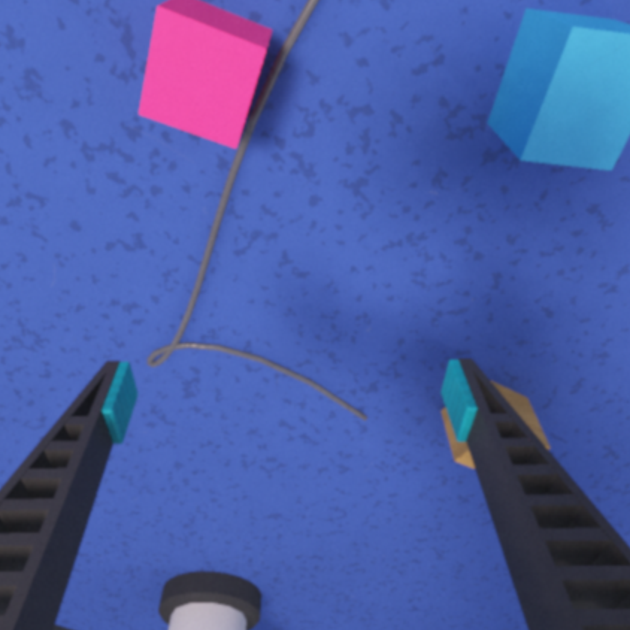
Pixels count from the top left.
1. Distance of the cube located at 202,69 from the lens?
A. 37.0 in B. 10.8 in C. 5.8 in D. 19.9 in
C. 5.8 in
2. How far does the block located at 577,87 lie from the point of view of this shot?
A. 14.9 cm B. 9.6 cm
A. 14.9 cm
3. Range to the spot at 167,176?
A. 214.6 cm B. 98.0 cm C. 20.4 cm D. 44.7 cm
C. 20.4 cm
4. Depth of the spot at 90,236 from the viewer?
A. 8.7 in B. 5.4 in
A. 8.7 in
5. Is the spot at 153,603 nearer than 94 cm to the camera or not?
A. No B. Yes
B. Yes
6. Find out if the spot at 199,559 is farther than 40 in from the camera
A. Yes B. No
B. No
